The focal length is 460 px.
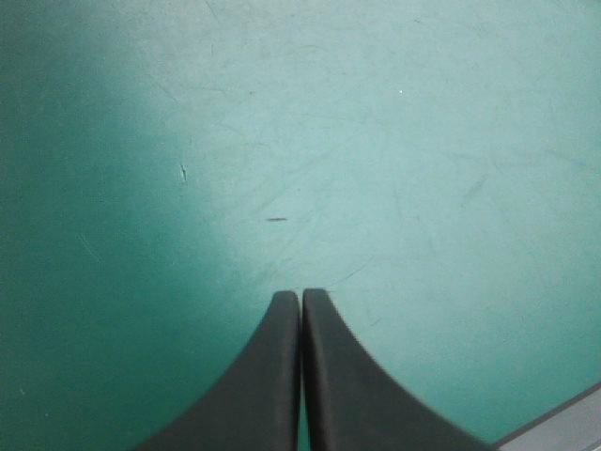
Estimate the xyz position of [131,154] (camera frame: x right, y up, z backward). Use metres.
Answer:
(-0.077, 0.022, -0.218)

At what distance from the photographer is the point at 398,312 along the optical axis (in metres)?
0.205

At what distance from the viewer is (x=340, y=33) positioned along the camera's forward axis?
239 mm

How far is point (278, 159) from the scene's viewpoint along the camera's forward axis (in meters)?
0.221

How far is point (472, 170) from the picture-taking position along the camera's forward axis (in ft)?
0.733

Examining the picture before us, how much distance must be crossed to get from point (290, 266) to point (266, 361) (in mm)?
126

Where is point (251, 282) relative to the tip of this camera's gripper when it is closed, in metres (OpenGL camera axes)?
(-0.022, -0.004, -0.087)

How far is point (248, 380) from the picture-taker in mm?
77

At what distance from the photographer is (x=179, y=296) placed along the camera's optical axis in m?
0.204

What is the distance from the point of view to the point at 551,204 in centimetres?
22.2

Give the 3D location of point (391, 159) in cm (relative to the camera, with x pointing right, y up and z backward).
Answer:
(4.5, 2.1, -22.3)

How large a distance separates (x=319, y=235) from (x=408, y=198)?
0.151 feet

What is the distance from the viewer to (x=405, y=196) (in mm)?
219

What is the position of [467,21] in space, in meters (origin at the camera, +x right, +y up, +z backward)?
(0.088, 0.094, -0.243)

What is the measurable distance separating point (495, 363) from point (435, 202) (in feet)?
0.245

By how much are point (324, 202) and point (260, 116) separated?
52mm

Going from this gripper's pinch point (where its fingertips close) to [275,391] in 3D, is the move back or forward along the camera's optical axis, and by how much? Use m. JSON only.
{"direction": "back", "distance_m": 0.047}

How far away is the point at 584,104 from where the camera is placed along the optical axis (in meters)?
0.235

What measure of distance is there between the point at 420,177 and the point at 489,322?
0.237ft

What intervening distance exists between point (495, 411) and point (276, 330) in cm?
15.1

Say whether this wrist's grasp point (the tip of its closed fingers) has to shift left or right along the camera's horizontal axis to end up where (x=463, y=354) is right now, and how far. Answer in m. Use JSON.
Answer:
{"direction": "right", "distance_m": 0.071}

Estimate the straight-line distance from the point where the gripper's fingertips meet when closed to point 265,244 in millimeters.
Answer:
93
